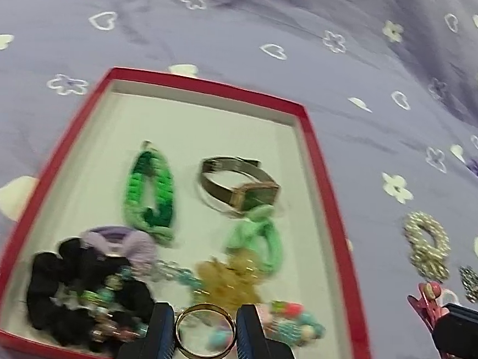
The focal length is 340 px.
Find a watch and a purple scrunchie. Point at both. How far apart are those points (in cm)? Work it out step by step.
Watch: pixel (248, 195), depth ≈ 24.7 cm
Purple scrunchie: pixel (135, 245), depth ≈ 20.3 cm
Difference across the image ≈ 8.2 cm
Depth difference = 24.7 − 20.3 = 4.4 cm
Distance = √(difference across the image² + depth difference²) = √(8.2² + 4.4²) = 9.3 cm
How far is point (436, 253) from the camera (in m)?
0.274
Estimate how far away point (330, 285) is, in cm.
22.4
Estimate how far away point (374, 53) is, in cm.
49.5
